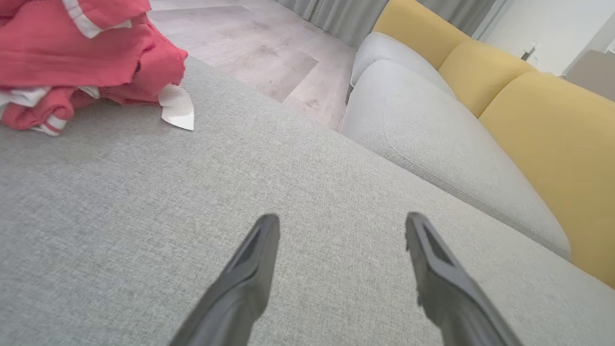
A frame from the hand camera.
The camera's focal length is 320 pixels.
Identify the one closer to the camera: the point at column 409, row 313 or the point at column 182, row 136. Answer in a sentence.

Weighing the point at column 409, row 313 against the point at column 182, row 136 for camera distance, the nearer is the point at column 409, row 313.

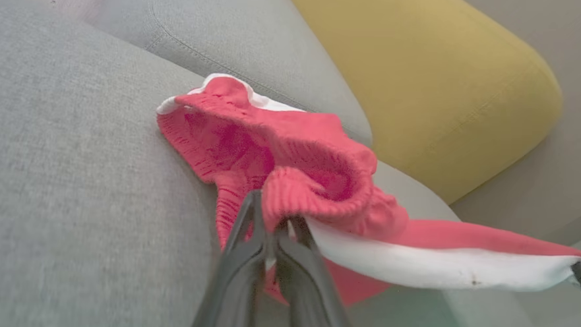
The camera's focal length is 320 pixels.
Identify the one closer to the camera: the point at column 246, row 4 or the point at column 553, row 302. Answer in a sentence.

Weighing the point at column 246, row 4 against the point at column 553, row 302 for camera distance, the nearer is the point at column 246, row 4.

